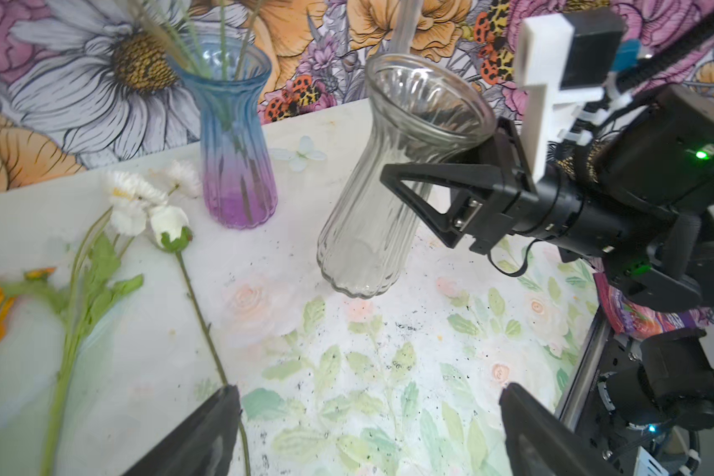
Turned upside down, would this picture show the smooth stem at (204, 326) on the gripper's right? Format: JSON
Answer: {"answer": "yes"}
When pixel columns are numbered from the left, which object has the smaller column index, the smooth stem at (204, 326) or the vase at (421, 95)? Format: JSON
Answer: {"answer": "the smooth stem"}
